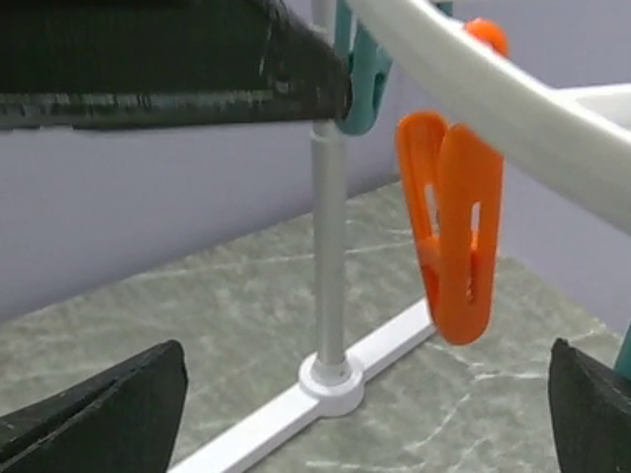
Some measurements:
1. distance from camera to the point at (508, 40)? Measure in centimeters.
Approximately 67.3 cm
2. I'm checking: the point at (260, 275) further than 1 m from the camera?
No
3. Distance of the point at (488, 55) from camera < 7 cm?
No
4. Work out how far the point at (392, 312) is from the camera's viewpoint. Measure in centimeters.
Approximately 66.8 cm
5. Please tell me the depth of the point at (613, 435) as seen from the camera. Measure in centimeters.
Approximately 9.9 cm
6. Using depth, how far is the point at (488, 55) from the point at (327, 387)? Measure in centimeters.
Approximately 46.5 cm
